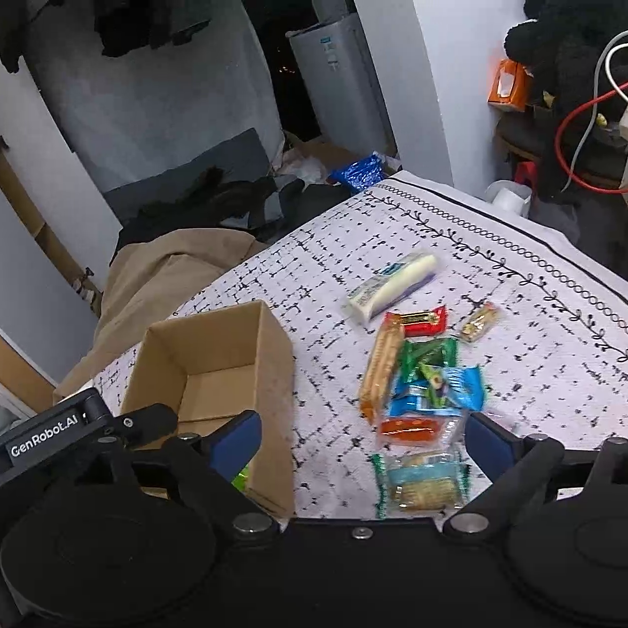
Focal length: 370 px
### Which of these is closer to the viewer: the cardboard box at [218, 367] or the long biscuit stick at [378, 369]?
long biscuit stick

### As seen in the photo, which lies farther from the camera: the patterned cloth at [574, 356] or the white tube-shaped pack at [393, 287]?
white tube-shaped pack

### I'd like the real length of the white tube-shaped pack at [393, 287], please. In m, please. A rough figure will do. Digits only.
0.12

